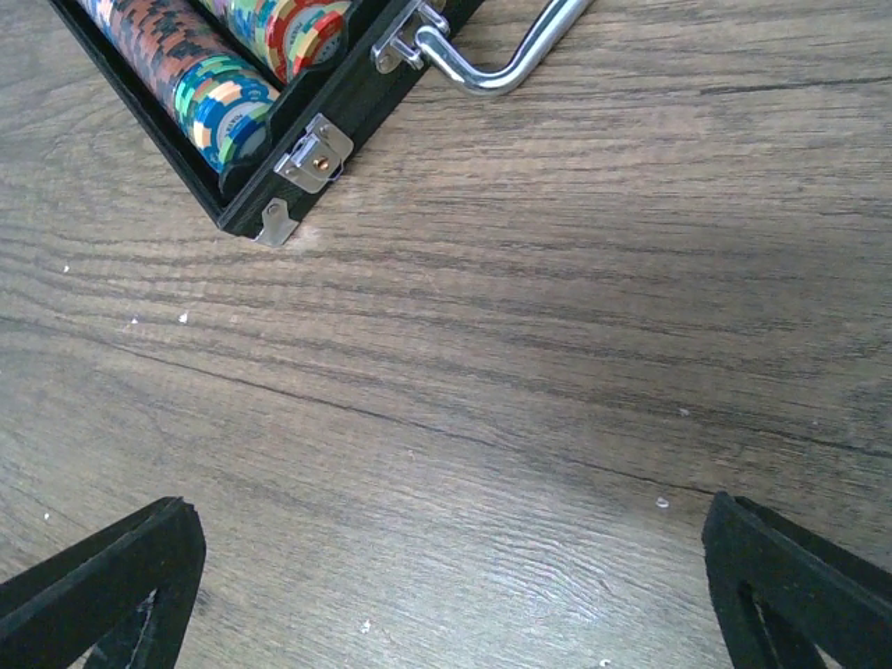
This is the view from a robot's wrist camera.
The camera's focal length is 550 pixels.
Lining up the fingers on the shiny metal handle at pixel (481,82) means moving them ten millimetres to the right and seventy-one millimetres up.
The off-center distance of the silver latch at pixel (314,163) from the gripper centerline is fifty-two millimetres to the left.
The forward offset of the silver latch at pixel (314,163) from the gripper's fingertips along the approach axis is one hundred forty millimetres.
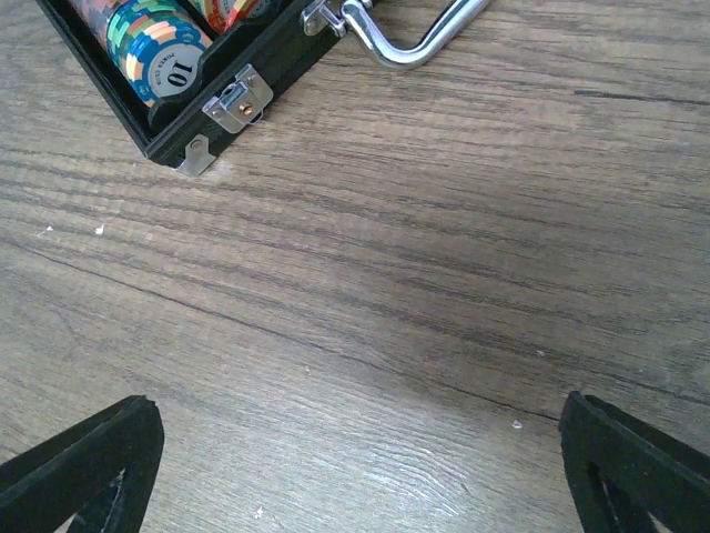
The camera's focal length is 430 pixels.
Lining up the fingers on the silver latch at pixel (237,108) means moving them fifty-one millimetres to the left and fifty-five millimetres up.
The off-center distance of the shiny metal handle at pixel (407,58) from the gripper centerline is nineteen millimetres to the right.
The forward offset of the shiny metal handle at pixel (407,58) from the gripper's fingertips along the approach axis is one hundred twenty-five millimetres.
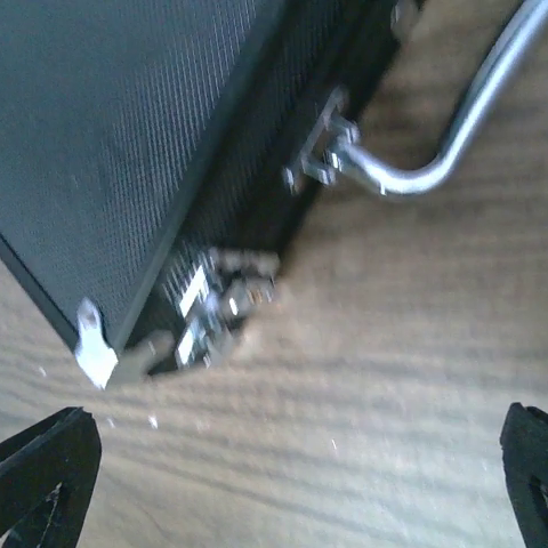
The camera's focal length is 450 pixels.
Lining up the fingers on the shiny metal handle means moving them twenty-eight millimetres to the right and thirty-eight millimetres up.
The forward offset of the shiny metal handle from the gripper's fingertips along the approach axis is sixty-nine millimetres.
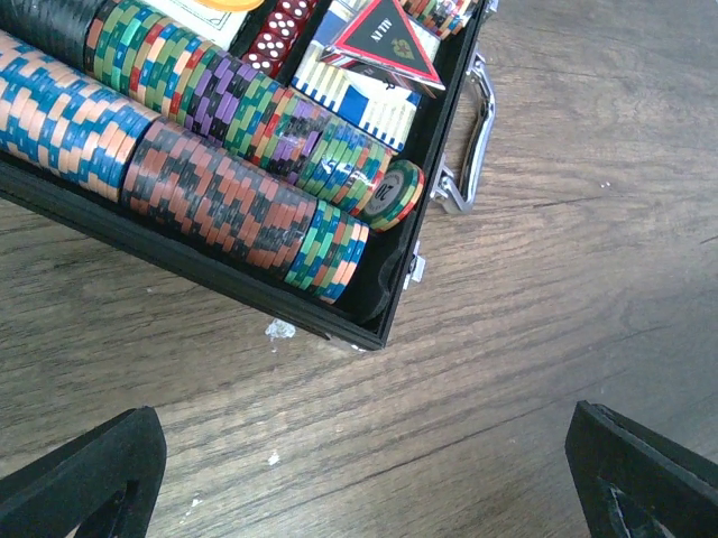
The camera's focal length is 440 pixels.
Lining up the fingers on the shiny metal handle at pixel (454,195) means moving them fifty millimetres to the right and eight millimetres up.
The forward offset of the shiny metal handle at pixel (454,195) from the gripper's fingertips along the approach axis is one hundred sixty-nine millimetres.
